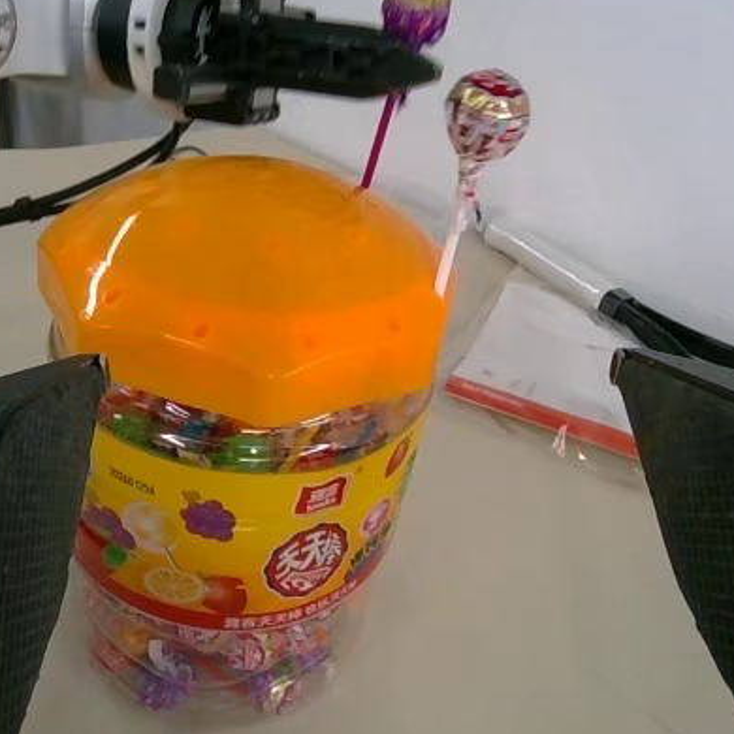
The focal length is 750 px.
lens-to-orange lid @ (x=251, y=288) distance (centimeters): 21.5
the orange lid @ (x=251, y=288) width across (centimeters): 13.3
